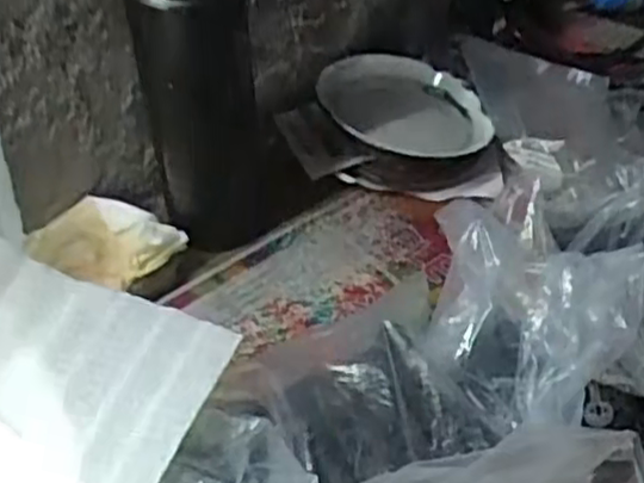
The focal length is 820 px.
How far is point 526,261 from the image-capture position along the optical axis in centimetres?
48.2

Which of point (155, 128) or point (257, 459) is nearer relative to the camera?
point (257, 459)

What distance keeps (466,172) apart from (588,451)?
280 millimetres

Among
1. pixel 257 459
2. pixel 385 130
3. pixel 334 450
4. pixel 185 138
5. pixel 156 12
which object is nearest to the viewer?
pixel 257 459

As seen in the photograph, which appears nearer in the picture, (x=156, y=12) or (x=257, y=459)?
(x=257, y=459)

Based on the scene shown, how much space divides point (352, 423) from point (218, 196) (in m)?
0.23

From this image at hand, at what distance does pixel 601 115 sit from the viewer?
62.9cm

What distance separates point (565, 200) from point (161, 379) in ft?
0.94

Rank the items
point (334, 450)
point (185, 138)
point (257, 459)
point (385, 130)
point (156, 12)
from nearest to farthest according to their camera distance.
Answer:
1. point (257, 459)
2. point (334, 450)
3. point (156, 12)
4. point (185, 138)
5. point (385, 130)

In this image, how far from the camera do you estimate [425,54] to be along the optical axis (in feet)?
2.23

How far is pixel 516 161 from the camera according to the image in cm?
61.6

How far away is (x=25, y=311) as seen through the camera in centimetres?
43.8

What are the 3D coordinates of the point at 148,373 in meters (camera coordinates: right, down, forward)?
(-0.083, 0.064, 0.405)

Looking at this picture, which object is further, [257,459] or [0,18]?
[0,18]

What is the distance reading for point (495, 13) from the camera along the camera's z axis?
793 millimetres

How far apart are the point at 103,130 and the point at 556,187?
1.048 feet

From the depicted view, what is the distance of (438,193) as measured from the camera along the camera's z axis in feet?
2.02

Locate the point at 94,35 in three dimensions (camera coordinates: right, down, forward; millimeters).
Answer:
(-141, -130, 536)

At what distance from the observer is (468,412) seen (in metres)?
0.44

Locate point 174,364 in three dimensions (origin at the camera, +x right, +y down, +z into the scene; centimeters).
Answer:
(-7.0, 5.9, 40.3)

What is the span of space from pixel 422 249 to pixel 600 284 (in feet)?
0.53

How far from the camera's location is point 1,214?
1.528 ft

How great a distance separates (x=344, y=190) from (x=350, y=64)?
0.12 meters
